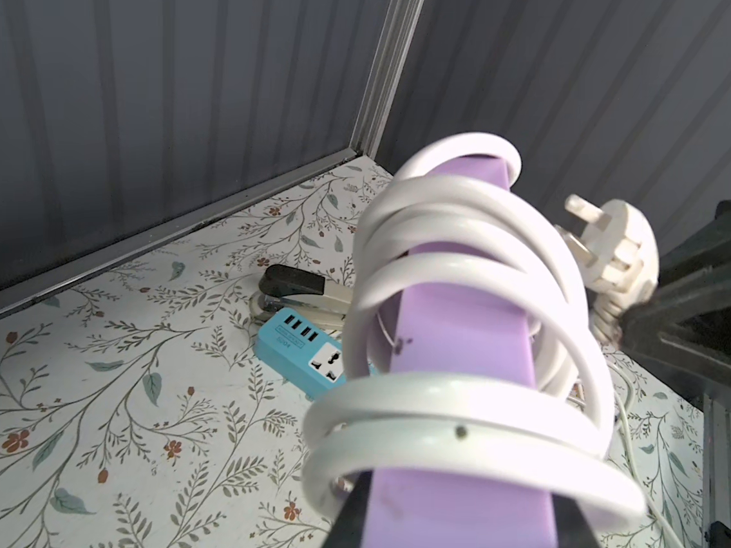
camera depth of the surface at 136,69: 448 millimeters.
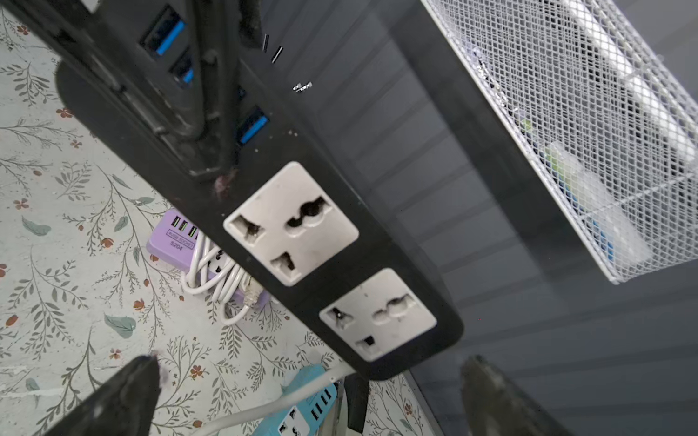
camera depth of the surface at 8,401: 243 millimeters.
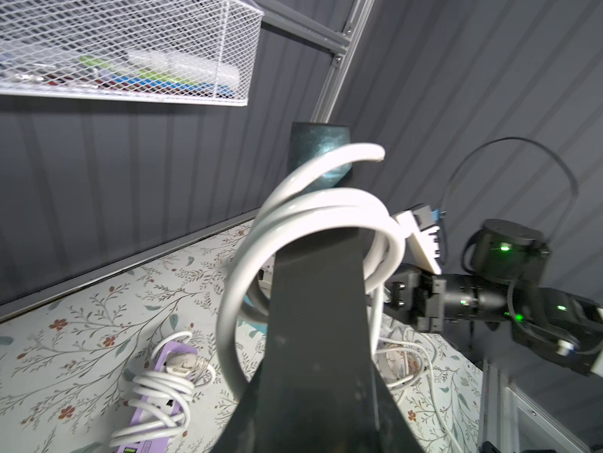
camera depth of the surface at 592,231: 460 millimeters.
